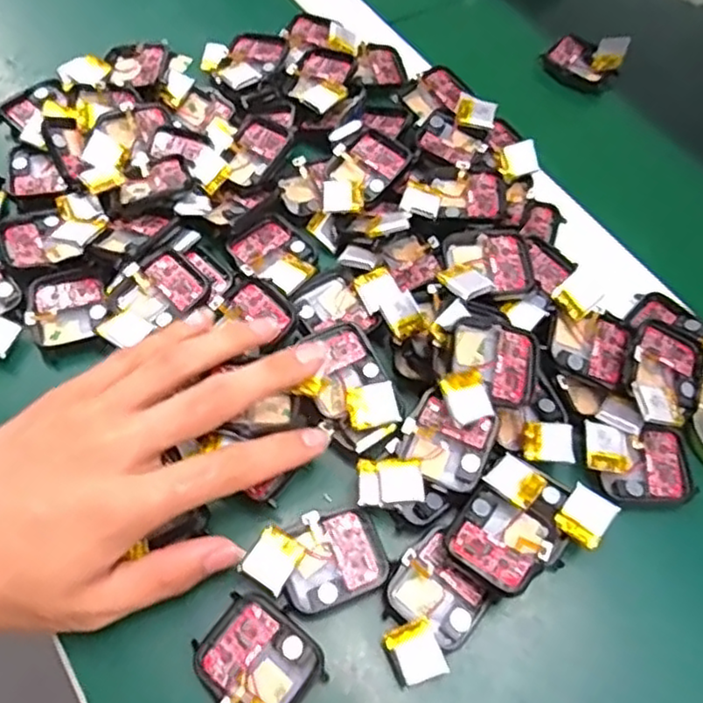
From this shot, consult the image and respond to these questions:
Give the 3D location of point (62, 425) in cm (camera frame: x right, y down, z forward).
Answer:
(-11.4, 2.9, 26.2)

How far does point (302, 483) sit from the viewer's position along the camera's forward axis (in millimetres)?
306

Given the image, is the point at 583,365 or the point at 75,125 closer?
the point at 583,365

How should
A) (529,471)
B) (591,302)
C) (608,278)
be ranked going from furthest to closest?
(608,278), (591,302), (529,471)

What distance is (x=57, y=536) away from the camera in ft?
0.791

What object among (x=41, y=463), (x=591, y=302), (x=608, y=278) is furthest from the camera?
(x=608, y=278)

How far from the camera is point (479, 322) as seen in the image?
0.297m

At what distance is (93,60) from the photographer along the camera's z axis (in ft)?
1.303

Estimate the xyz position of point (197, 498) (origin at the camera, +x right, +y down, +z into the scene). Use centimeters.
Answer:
(-6.0, 5.7, 25.9)

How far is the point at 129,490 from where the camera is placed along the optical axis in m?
0.248

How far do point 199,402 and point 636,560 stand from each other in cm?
20.2

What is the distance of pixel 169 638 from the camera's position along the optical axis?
0.874 feet

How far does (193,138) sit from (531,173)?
0.188 m

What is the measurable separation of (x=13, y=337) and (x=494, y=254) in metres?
0.237

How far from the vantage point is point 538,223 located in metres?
0.363

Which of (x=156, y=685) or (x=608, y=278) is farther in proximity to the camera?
(x=608, y=278)

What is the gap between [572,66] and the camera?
0.450 metres

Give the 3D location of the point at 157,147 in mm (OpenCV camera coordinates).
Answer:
(-107, -113, 368)

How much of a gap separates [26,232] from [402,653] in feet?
0.907

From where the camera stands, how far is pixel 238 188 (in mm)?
362

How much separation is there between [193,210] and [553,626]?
0.258 m

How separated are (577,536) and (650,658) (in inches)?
2.29

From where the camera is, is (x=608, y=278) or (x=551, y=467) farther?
(x=608, y=278)
